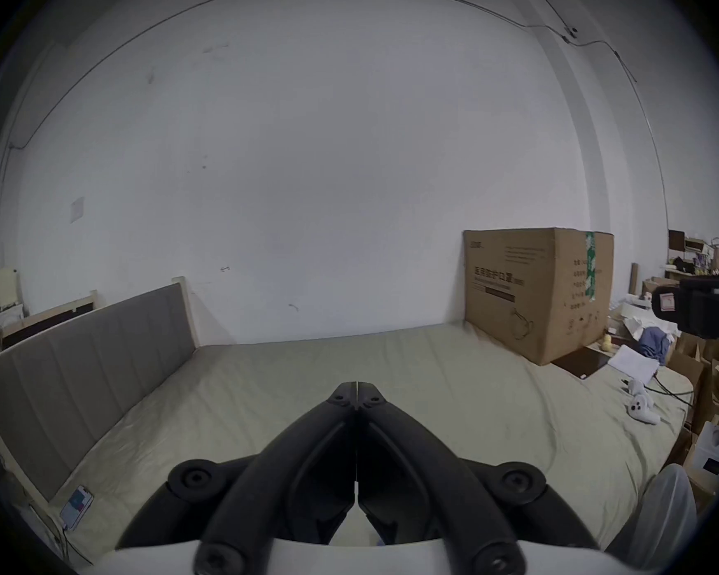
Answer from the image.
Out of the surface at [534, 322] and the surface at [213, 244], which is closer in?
The surface at [534, 322], by the look of it.
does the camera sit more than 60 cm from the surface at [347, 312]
yes
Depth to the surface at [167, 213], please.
Looks like 94.8 cm.
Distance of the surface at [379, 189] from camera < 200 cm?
yes
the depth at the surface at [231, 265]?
106.1 cm, roughly.
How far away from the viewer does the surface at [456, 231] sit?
118.1 cm from the camera.
